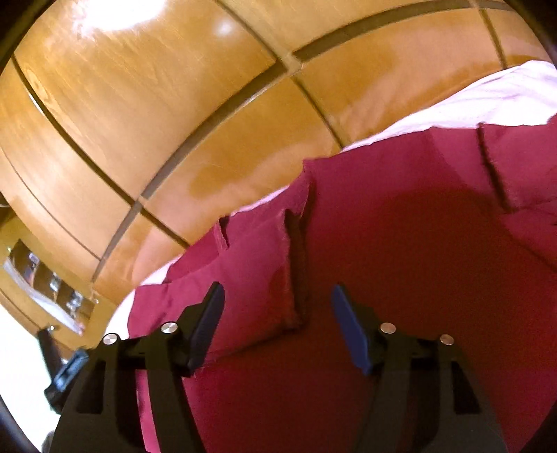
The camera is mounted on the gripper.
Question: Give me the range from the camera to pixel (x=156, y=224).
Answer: 41.1 cm

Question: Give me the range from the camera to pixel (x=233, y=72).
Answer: 21.2 cm

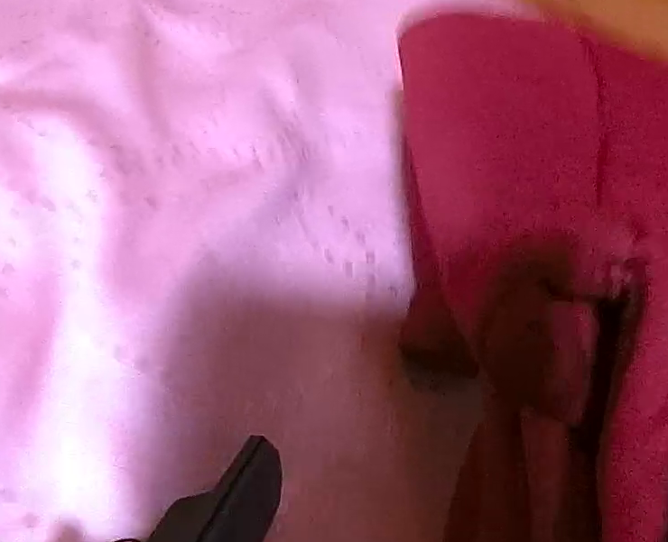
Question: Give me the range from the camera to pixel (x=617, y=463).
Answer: 8.3 cm

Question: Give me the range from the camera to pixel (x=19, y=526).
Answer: 11.0 cm

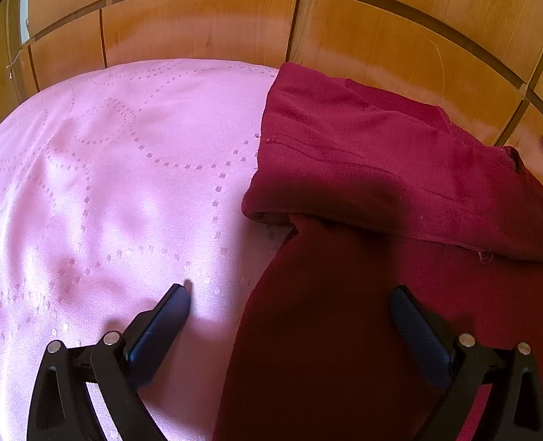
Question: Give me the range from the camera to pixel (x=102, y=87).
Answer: 21.1 cm

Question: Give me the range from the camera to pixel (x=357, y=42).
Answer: 26.5 cm

